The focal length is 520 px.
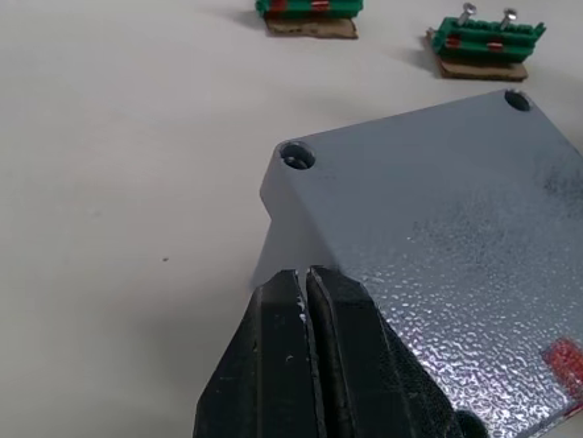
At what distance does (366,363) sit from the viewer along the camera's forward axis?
0.067m

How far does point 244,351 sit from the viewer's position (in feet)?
0.235

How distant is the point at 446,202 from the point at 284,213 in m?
0.036

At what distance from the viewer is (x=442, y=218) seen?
116 millimetres

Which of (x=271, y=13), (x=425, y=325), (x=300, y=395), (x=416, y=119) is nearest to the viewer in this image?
(x=300, y=395)

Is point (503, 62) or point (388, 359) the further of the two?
point (503, 62)

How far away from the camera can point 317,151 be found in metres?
0.118

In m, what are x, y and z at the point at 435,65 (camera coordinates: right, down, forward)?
(0.065, -0.069, 0.242)

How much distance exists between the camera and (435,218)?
0.115 m

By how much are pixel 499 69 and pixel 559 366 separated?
0.174 metres

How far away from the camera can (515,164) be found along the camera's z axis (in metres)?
0.131

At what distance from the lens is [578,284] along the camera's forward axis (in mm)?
115

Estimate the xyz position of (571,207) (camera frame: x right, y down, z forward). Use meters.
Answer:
(0.066, -0.003, 0.127)

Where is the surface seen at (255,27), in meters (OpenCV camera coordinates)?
(-0.016, -0.084, 0.230)

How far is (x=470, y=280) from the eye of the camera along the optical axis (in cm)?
10.9

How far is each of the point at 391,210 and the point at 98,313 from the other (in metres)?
0.085

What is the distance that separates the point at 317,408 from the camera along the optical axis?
0.063 meters

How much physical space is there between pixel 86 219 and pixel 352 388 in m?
0.120

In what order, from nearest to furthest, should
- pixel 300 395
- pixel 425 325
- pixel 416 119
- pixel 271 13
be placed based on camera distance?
pixel 300 395, pixel 425 325, pixel 416 119, pixel 271 13

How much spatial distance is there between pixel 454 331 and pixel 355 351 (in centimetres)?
3.9

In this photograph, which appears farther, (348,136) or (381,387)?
(348,136)

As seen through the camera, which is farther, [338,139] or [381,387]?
[338,139]
